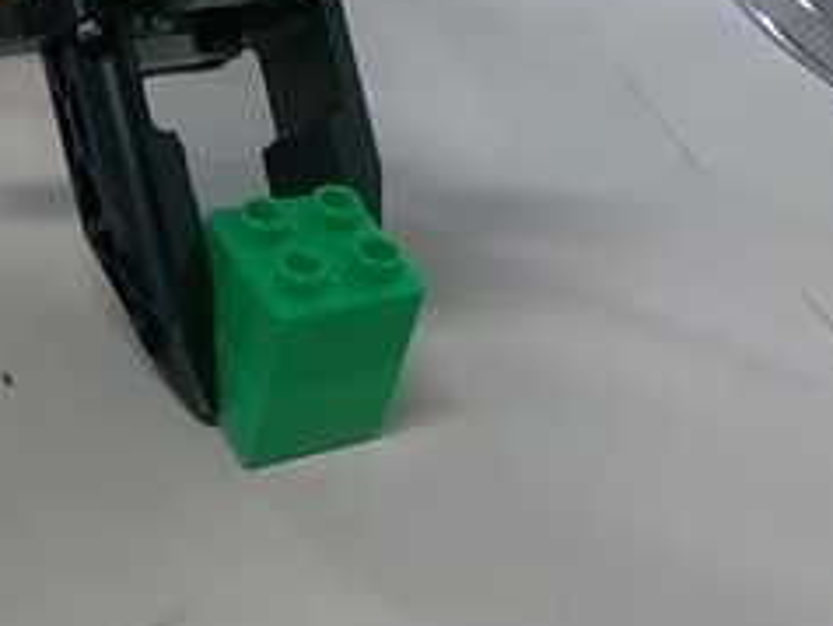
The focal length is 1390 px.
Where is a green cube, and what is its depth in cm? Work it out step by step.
Pixel: (320, 299)
Edge pixels: (310, 199), (331, 446)
Span in the image = sqrt((331 - 310)**2 + (446 - 199)**2) = 248 px
Real span ~ 4.5 cm
Depth = focal length * real span / span in the image = 1390 * 4.5 / 248 = 25.2 cm
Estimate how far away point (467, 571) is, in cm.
24.8
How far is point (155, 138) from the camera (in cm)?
25.0
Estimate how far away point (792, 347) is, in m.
0.31
